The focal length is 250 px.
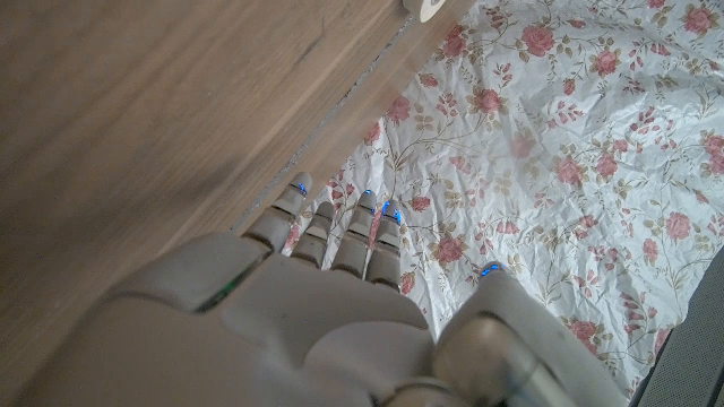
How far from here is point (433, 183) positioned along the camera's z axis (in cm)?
57.3

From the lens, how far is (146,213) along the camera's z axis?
15.1 cm

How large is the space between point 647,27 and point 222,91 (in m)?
1.038

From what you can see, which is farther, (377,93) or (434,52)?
(434,52)

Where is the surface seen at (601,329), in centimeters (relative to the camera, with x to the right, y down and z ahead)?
(53.1, 24.5, 57.3)

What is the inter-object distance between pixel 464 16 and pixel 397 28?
0.453 meters

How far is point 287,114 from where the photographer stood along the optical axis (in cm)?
21.6

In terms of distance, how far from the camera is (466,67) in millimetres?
604

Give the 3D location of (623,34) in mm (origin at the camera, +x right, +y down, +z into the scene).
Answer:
(641, -409, 631)

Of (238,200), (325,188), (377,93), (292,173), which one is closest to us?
(238,200)

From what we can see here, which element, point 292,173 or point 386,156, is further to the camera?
point 386,156

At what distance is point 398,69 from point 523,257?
1.529 ft

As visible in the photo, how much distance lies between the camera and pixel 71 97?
3.42 inches

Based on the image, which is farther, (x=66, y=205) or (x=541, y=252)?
(x=541, y=252)

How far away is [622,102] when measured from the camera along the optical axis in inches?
23.68

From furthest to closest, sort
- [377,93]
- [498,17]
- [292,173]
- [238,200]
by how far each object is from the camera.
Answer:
[498,17]
[377,93]
[292,173]
[238,200]

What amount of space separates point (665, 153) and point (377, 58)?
2.548 feet

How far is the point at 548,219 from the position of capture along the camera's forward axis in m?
0.584

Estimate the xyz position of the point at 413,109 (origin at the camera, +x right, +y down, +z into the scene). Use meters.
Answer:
(0.110, -0.224, 0.593)

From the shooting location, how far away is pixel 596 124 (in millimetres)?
596

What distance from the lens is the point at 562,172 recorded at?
0.582m

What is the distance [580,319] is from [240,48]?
0.772 m

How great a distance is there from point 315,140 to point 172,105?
199mm
